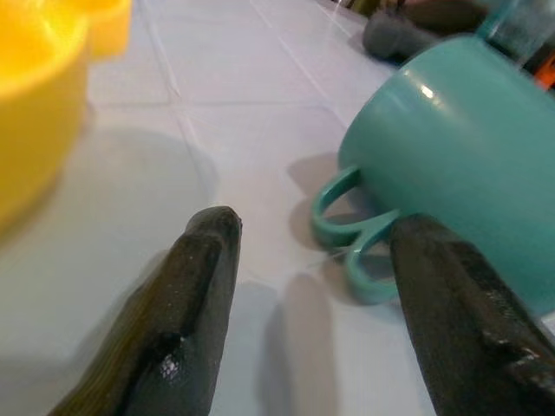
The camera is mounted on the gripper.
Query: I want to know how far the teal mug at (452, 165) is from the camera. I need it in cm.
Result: 12.2 centimeters, roughly.
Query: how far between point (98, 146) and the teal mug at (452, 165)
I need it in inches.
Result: Somewhere around 5.2 inches.
